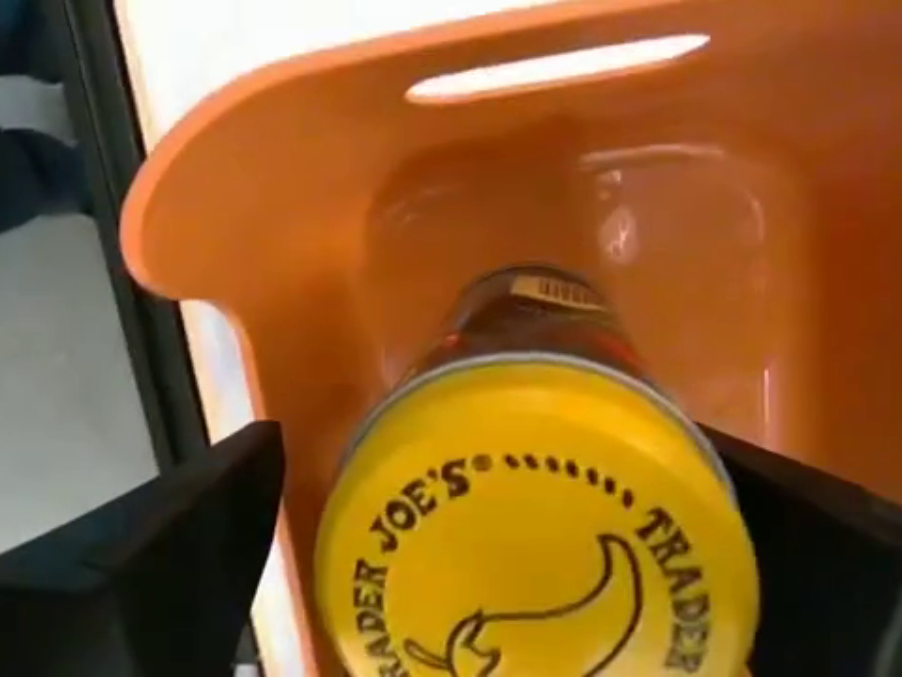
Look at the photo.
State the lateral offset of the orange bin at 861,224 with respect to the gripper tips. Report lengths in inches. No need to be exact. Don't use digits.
Three inches to the right.

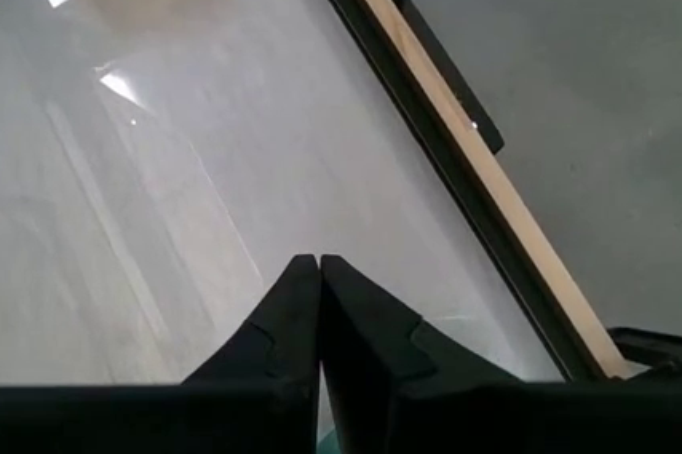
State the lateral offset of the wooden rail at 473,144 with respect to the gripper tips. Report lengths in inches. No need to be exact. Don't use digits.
Six inches to the right.

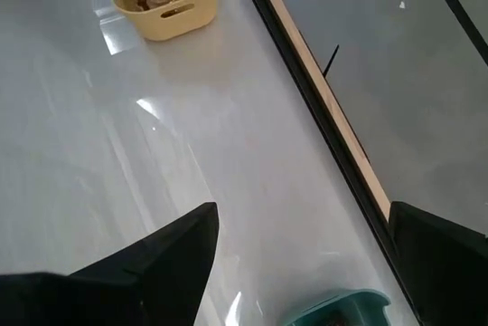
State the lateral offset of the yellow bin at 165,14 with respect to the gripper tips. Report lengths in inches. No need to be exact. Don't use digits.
Six inches to the left.

